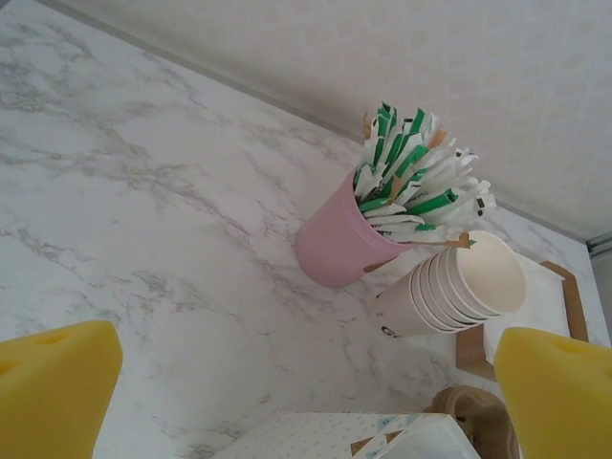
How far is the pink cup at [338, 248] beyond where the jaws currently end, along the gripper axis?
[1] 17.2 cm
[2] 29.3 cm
[2]

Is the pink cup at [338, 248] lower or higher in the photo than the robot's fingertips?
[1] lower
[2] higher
[2]

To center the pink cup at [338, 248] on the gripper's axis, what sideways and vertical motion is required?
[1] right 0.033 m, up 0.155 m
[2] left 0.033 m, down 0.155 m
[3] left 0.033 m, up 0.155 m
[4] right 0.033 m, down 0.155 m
[4]

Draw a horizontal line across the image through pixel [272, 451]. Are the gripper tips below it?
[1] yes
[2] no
[2]

